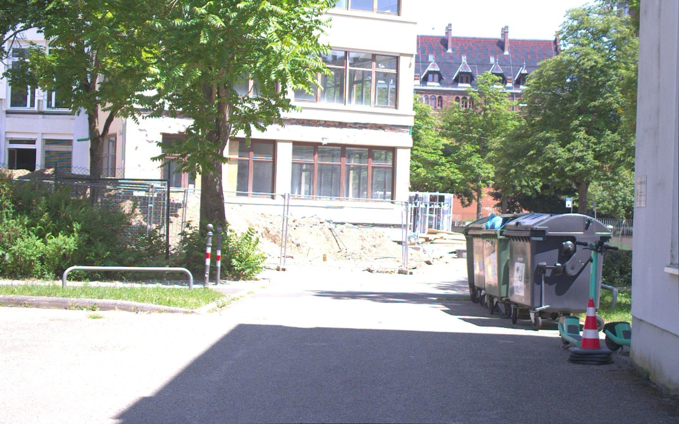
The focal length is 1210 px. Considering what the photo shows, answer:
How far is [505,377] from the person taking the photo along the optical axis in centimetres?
1061

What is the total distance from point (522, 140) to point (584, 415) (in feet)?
192

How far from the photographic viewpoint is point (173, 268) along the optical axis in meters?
22.7

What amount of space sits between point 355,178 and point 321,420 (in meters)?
45.6

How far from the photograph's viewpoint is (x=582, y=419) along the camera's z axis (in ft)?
28.2

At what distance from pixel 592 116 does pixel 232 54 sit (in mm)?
44180

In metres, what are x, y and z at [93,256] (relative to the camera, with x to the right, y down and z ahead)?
(-4.42, 0.88, 21.95)

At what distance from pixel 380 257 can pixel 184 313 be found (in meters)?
24.5

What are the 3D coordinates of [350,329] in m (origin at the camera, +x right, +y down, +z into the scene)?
(0.15, 1.42, 14.17)

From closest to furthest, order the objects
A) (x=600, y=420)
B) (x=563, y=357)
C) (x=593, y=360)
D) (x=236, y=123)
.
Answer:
(x=600, y=420), (x=593, y=360), (x=563, y=357), (x=236, y=123)

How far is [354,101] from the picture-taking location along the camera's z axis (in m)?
53.7

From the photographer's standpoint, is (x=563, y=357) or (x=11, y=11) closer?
(x=563, y=357)

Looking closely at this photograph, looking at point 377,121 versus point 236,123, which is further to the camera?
point 377,121

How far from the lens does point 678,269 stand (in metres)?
9.77

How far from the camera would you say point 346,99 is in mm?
61871

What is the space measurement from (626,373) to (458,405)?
2477 mm

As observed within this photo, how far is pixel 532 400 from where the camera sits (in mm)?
9365

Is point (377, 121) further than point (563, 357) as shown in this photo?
Yes

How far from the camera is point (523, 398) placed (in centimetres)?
955

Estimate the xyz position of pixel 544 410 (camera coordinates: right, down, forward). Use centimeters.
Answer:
(153, 149, 893)

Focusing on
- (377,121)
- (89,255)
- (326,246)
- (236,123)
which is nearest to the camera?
(89,255)

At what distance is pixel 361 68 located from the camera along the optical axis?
5382cm

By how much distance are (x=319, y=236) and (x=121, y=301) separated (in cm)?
2601
